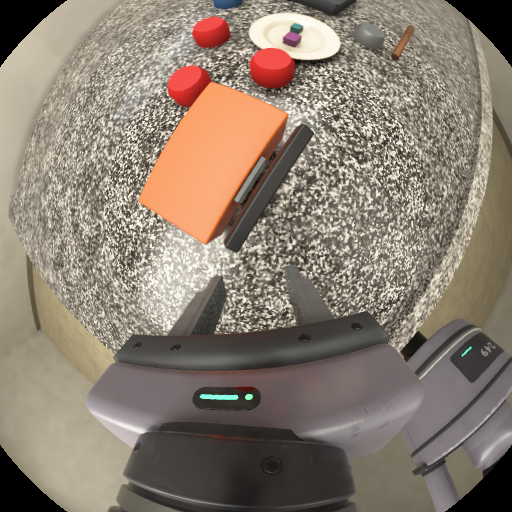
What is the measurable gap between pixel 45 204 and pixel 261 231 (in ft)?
2.013

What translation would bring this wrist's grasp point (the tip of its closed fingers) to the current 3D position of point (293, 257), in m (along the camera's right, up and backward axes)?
(0.058, 0.023, -0.106)

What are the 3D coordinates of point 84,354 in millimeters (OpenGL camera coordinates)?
(-2608, -1498, -1802)

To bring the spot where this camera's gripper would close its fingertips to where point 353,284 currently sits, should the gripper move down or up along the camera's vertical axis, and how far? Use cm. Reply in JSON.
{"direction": "down", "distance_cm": 2.4}

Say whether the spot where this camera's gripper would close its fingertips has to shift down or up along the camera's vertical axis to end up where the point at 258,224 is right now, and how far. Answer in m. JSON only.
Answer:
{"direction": "up", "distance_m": 0.072}

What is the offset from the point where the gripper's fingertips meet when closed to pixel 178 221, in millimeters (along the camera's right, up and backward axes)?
(-89, 65, -24)

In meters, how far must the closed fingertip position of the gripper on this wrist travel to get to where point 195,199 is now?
0.112

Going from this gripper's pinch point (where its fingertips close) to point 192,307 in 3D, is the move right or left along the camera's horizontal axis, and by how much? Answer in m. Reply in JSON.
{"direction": "left", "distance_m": 0.042}

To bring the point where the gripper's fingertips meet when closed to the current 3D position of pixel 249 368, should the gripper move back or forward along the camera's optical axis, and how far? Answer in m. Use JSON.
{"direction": "back", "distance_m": 0.129}

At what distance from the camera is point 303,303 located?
10.8 cm

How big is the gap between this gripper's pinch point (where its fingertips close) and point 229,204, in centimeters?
8.8

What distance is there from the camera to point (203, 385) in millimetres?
46

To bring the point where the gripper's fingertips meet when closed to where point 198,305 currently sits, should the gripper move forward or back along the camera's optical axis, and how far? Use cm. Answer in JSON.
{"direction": "back", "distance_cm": 6.1}

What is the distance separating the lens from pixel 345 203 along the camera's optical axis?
26.5cm

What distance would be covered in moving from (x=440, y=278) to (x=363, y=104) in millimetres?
366

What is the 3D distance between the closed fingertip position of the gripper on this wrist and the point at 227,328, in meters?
0.187

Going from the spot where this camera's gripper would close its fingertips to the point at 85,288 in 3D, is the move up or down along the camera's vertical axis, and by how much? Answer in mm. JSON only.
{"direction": "down", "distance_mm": 55}

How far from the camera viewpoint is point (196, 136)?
182 millimetres

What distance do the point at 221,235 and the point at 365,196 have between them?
0.776ft

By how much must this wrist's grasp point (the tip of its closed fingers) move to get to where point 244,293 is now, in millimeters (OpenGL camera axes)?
(-18, -36, -125)
